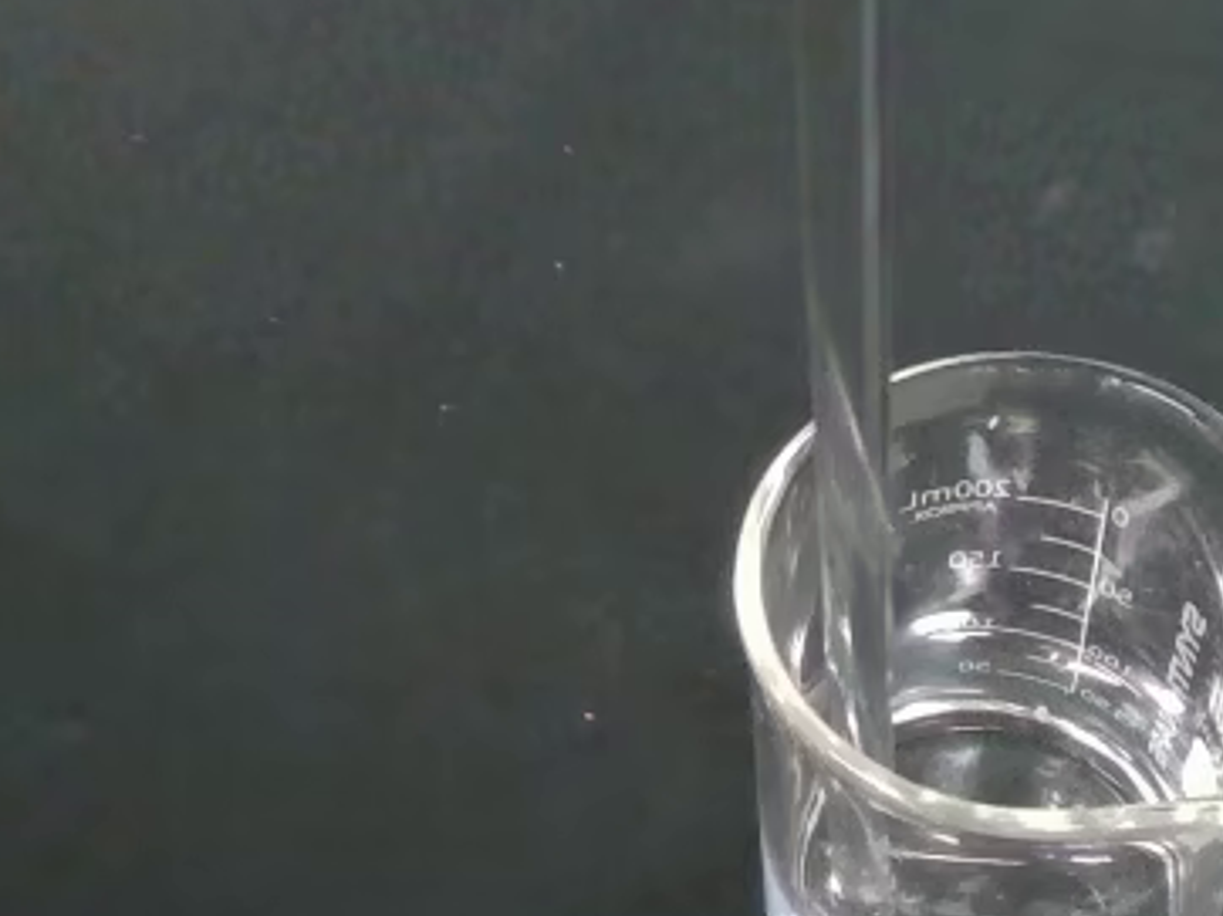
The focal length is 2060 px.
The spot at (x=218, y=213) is 0.0 centimetres above the work surface.
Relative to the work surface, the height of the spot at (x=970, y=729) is 1.8 centimetres.
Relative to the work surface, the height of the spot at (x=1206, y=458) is 9.0 centimetres.
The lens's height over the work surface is 30.2 centimetres.
